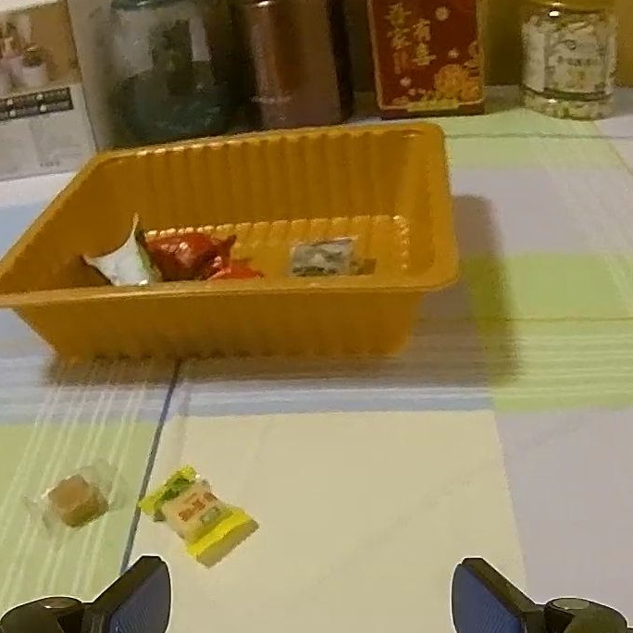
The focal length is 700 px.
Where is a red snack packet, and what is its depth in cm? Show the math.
Location: (181, 255)
Edges: (152, 260), (228, 251)
Span in pixels = sqrt((228 - 152)^2 + (260 - 251)^2) = 77 px
Actual span: about 5.1 cm
Depth = focal length * actual span / span in pixels = 700 * 5.1 / 77 = 46.4 cm
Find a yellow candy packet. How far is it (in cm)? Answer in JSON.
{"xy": [212, 527], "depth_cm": 30.1}
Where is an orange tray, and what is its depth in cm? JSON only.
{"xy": [377, 184], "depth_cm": 48.4}
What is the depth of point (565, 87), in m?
0.596
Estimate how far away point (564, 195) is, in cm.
50.4
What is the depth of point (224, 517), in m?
0.304
